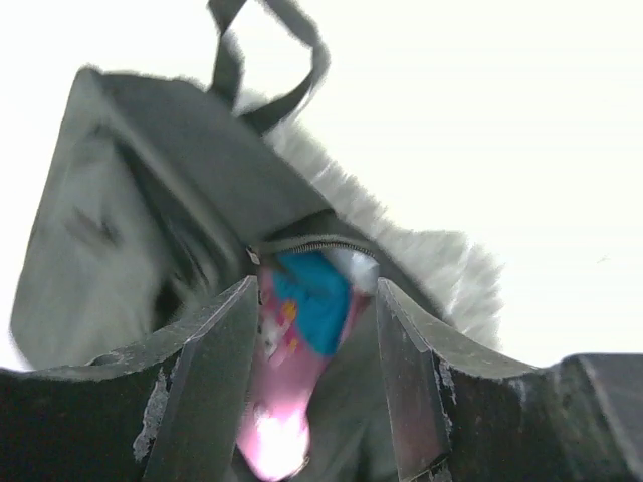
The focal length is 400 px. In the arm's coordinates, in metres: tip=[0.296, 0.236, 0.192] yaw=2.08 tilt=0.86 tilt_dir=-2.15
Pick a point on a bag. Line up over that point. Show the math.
Bag: at (168, 196)
Where the gripper would land: (436, 234)
Error right in the image ≈ -0.132 m
Error up in the image ≈ 0.032 m
Image right, in the arm's axes = (cos(yaw), sin(yaw)) = (cos(2.08), sin(2.08)) = (-0.487, 0.873)
Image up, in the arm's axes = (-sin(yaw), cos(yaw)) = (-0.873, -0.487)
Move = error right × image right + error up × image up = -0.132 × (-0.487, 0.873) + 0.032 × (-0.873, -0.487) = (0.036, -0.131) m
New position = tip + move = (0.296, 0.236) + (0.036, -0.131) = (0.332, 0.105) m
Distance to move = √(0.036² + (-0.131)²) = 0.136 m
Lined up before the move (within 0.02 m)? 0.136 ≥ 0.02, so no
